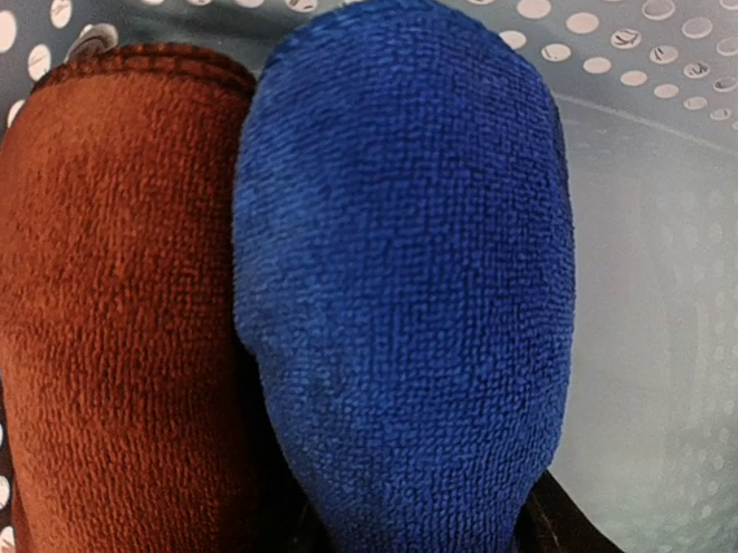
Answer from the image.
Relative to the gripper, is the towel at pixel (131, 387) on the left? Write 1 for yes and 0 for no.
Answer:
1
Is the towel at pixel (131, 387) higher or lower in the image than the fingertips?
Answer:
higher
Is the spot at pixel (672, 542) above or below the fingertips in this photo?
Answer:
below
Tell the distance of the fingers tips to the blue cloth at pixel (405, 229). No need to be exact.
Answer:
7 cm
